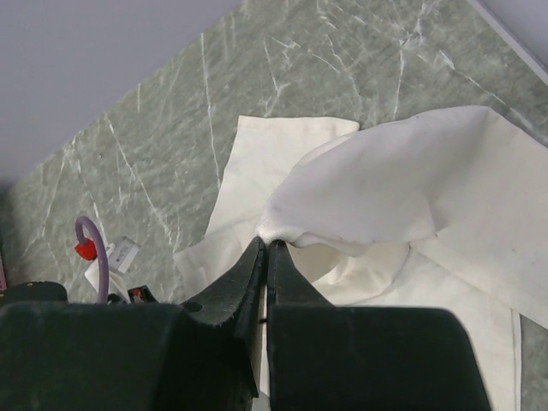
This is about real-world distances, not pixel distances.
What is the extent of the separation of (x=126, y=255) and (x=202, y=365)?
0.365 metres

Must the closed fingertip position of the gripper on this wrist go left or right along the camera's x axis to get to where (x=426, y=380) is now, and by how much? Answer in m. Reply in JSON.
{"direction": "right", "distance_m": 0.018}

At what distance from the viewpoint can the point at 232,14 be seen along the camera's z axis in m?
0.560

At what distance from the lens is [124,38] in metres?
0.540

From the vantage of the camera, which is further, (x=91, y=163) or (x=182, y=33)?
(x=91, y=163)

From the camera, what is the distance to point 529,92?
14.15 inches

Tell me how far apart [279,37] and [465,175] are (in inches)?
13.30

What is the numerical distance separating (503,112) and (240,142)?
0.331 metres

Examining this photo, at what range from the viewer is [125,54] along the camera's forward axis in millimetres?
565

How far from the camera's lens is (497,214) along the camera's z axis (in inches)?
13.66

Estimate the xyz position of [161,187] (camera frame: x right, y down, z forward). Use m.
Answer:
(-0.192, -0.026, 0.541)

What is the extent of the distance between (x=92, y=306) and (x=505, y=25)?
1.633 feet

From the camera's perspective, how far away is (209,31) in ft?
1.883

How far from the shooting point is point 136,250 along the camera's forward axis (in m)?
0.382

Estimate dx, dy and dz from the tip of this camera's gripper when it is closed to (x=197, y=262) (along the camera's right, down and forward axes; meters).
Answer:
(-0.114, 0.065, 0.334)

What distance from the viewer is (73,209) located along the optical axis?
2.033ft

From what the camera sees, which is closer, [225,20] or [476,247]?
[476,247]

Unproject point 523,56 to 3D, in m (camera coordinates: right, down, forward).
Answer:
(0.269, -0.163, 0.369)

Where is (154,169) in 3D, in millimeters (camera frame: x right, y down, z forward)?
(-209, -58, 557)

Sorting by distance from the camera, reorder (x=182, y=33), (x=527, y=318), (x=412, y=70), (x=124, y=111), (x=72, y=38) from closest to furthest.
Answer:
(x=527, y=318) → (x=412, y=70) → (x=72, y=38) → (x=182, y=33) → (x=124, y=111)

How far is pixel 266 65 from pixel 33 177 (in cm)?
54.5

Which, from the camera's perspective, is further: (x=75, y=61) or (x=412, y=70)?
(x=75, y=61)

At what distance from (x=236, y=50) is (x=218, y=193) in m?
0.237

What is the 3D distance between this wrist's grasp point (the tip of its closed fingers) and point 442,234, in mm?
280

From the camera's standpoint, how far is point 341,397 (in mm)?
29

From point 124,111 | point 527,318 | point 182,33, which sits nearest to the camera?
point 527,318

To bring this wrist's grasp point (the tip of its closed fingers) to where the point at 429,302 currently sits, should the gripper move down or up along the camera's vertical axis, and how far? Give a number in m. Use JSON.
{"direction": "down", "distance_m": 0.086}
